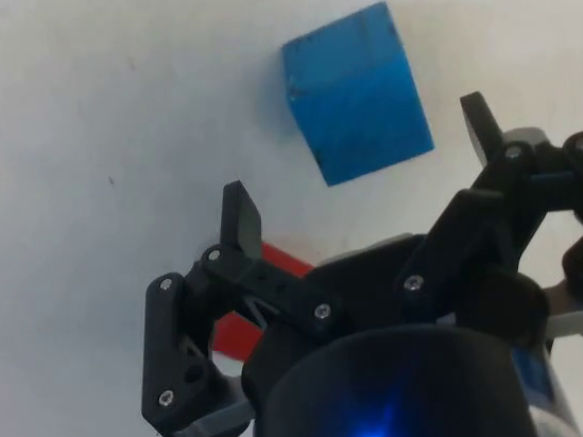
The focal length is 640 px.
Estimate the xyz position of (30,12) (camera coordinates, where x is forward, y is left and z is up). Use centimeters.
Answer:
(27.9, 11.2, 8.8)

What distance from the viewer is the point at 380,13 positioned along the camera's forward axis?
0.276 metres

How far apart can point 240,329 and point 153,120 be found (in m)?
0.120

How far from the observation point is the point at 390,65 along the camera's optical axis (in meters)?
0.250

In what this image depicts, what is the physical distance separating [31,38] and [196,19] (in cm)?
7.4

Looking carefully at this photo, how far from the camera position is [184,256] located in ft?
1.244

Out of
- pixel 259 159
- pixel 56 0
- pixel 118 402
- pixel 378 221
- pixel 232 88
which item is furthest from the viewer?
pixel 118 402

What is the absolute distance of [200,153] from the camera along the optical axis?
332mm

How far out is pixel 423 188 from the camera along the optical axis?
35.7cm

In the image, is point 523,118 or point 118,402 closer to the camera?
point 523,118

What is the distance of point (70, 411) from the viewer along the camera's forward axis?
1.564 ft

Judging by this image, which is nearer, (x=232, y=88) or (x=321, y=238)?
(x=232, y=88)

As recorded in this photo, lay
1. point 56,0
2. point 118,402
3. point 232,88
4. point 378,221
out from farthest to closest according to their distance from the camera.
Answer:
point 118,402, point 378,221, point 232,88, point 56,0

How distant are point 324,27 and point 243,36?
0.036 metres

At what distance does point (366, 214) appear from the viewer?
36.7 centimetres

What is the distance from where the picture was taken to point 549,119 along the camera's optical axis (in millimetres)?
332

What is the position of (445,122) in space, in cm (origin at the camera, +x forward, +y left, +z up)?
(32.9, -7.7, 4.8)

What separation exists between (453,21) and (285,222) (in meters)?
0.138

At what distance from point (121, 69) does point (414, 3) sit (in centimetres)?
13.4

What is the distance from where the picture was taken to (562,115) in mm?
332

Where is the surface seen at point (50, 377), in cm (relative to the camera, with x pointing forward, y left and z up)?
(44.8, 16.9, -11.1)

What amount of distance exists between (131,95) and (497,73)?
0.174m
